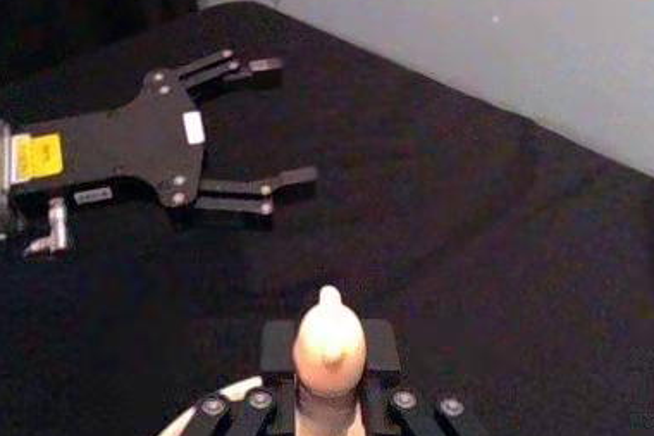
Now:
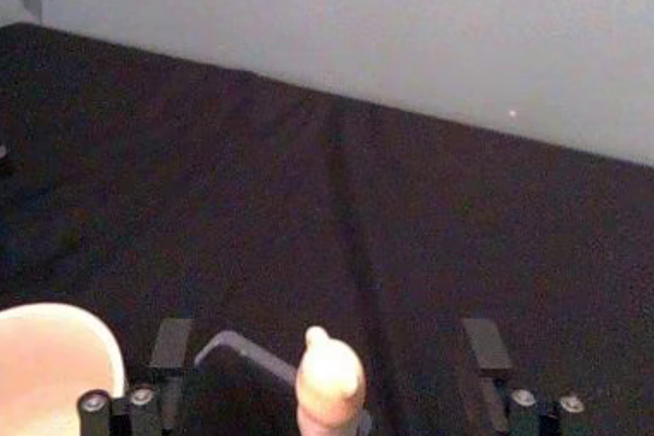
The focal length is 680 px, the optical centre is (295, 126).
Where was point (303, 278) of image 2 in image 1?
[631, 401]
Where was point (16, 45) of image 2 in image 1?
[251, 28]
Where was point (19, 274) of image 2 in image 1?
[270, 295]
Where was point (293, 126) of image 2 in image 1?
[593, 197]
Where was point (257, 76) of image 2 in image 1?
[539, 124]
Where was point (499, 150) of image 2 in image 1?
out of view
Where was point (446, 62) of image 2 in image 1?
out of view
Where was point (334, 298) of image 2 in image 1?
out of view
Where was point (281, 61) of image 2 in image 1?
[575, 113]
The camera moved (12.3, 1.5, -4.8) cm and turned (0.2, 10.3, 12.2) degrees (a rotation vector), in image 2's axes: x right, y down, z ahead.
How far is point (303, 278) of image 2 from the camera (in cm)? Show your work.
Match in image 1: (631, 401)
Lens distortion: small
With the camera's turn undone = (631, 401) rotated by (-0.2, -10.3, -12.2) degrees = (537, 324)
Parallax in x = 537 - 303 = 234 px
Pixels from centre = 537 - 295 = 242 px
Depth = (focal length * move right - pixels from centre * move ahead) / parallax = (680 * 12.3 - 242 * (-4.8)) / 234 = (8364 - (-1161.6)) / 234 = 9525.6 / 234 = 40.7 cm
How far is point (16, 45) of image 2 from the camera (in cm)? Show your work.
Match in image 1: (251, 28)
Lens distortion: small
With the camera's turn undone = (251, 28) rotated by (-0.2, -10.3, -12.2) degrees = (106, 53)
Parallax in x = 106 - 16 = 90 px
Pixels from centre = 106 - 295 = -189 px
Depth = (focal length * move right - pixels from centre * move ahead) / parallax = (680 * 12.3 - (-189) * (-4.8)) / 90 = (8364 - 907.2) / 90 = 7456.8 / 90 = 82.9 cm
